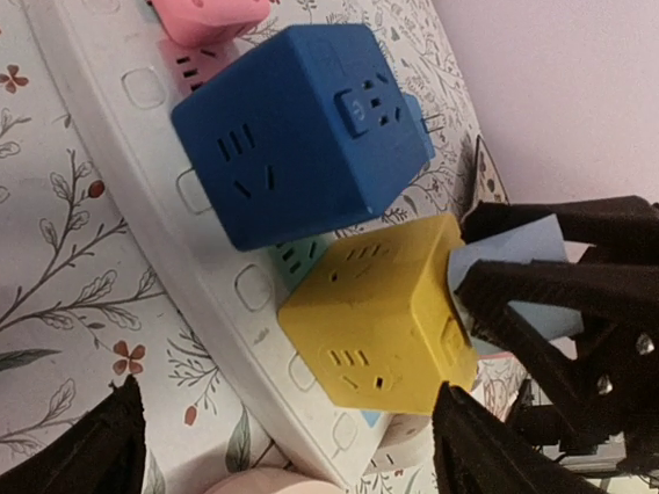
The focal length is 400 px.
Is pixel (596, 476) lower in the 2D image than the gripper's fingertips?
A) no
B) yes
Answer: B) yes
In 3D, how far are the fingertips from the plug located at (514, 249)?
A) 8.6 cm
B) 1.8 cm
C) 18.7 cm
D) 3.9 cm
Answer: A) 8.6 cm
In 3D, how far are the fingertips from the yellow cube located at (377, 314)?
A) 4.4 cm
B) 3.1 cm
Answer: A) 4.4 cm
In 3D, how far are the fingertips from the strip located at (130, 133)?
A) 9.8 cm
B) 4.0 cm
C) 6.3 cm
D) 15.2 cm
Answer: A) 9.8 cm
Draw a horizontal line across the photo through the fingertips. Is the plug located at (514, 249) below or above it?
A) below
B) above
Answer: B) above
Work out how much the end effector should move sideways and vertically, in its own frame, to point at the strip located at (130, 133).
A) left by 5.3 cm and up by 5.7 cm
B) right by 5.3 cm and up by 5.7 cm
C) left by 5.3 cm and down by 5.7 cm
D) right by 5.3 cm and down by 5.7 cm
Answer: A) left by 5.3 cm and up by 5.7 cm
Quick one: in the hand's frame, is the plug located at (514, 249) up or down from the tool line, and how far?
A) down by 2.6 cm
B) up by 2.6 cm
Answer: B) up by 2.6 cm
